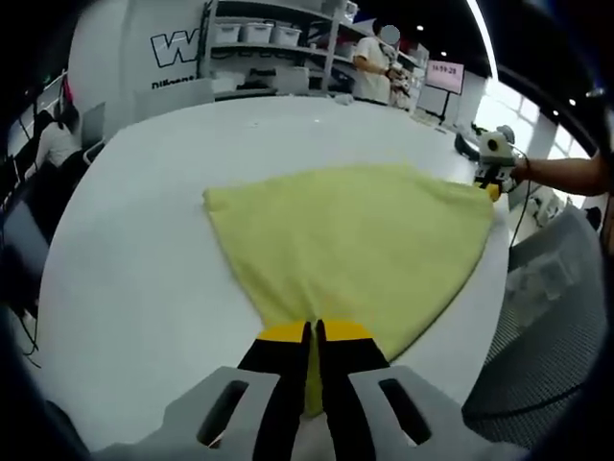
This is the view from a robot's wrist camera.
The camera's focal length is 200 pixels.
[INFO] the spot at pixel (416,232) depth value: 7.9 inches.
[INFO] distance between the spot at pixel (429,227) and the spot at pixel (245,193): 8.5 inches.
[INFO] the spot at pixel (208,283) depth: 5.4 inches.
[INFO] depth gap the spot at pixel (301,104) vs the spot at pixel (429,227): 22.1 inches.
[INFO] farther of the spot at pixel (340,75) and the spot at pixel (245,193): The spot at pixel (340,75).
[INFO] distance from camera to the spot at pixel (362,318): 4.8 inches.
